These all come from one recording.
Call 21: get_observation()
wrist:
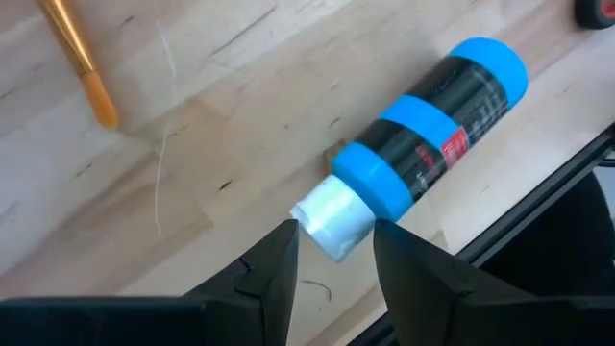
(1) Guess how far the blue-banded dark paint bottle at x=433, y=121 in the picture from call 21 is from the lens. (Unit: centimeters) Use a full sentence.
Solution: Along the camera's viewing axis, the blue-banded dark paint bottle at x=433, y=121 in the picture from call 21 is 10.4 centimeters out.
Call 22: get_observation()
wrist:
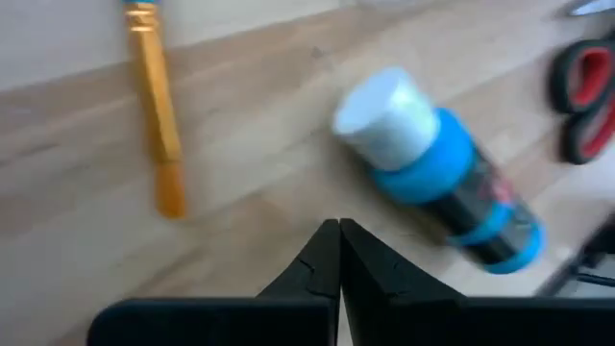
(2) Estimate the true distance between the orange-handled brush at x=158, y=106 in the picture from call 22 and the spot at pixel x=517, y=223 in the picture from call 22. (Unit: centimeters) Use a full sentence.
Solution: The segment joining the orange-handled brush at x=158, y=106 in the picture from call 22 and the spot at pixel x=517, y=223 in the picture from call 22 has a length of 12.9 centimeters.
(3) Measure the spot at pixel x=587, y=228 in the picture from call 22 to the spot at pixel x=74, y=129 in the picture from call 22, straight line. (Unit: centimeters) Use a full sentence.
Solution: The estimated distance from the spot at pixel x=74, y=129 in the picture from call 22 to the spot at pixel x=587, y=228 in the picture from call 22 is 30.0 centimeters.
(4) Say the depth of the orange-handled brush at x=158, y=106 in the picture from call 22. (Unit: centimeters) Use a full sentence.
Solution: From where the picture was taken, the orange-handled brush at x=158, y=106 in the picture from call 22 is about 7.9 centimeters away.
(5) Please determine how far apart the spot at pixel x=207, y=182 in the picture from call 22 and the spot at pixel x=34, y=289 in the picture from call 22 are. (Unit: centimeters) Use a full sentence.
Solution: The distance separating the spot at pixel x=207, y=182 in the picture from call 22 and the spot at pixel x=34, y=289 in the picture from call 22 is roughly 4.9 centimeters.
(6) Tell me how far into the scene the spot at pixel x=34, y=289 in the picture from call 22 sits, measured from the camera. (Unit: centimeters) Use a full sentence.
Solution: The spot at pixel x=34, y=289 in the picture from call 22 is at a depth of 7.6 centimeters.
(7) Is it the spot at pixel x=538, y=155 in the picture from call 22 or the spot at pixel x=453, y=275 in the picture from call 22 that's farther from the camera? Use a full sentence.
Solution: Comparing the spot at pixel x=453, y=275 in the picture from call 22 and the spot at pixel x=538, y=155 in the picture from call 22, the more distant object is the spot at pixel x=538, y=155 in the picture from call 22.
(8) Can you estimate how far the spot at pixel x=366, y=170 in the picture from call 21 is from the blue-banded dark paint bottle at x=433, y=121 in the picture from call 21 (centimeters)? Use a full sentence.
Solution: Between the blue-banded dark paint bottle at x=433, y=121 in the picture from call 21 and the spot at pixel x=366, y=170 in the picture from call 21, the distance is 2.9 centimeters.
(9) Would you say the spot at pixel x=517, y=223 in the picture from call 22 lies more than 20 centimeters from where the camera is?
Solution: No
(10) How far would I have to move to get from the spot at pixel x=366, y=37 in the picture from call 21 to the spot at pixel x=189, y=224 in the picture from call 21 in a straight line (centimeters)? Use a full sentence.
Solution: The Euclidean distance from the spot at pixel x=366, y=37 in the picture from call 21 to the spot at pixel x=189, y=224 in the picture from call 21 measures 9.8 centimeters.
